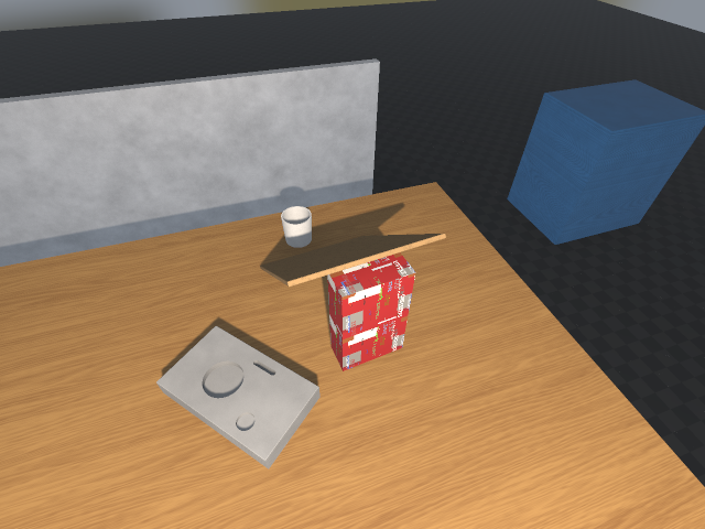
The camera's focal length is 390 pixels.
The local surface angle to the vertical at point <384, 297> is 0 deg.
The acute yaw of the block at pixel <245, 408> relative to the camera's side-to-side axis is 31 deg.
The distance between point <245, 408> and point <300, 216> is 11.4 inches.
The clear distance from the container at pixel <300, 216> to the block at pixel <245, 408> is 6.6 inches.
